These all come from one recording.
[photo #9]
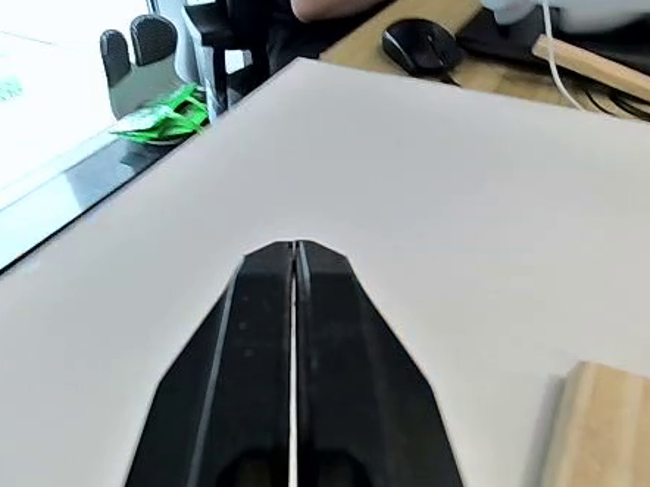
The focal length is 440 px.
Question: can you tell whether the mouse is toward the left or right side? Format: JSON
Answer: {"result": "right"}

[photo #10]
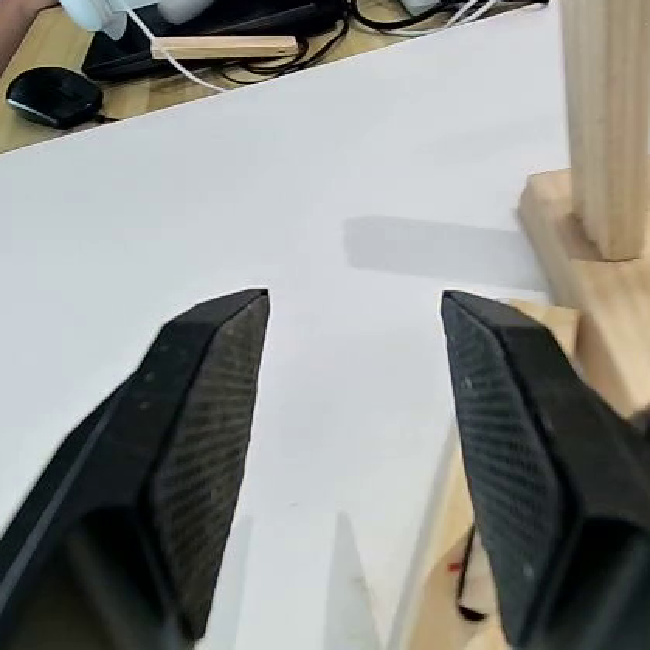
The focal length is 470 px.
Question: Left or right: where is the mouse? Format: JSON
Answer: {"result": "left"}

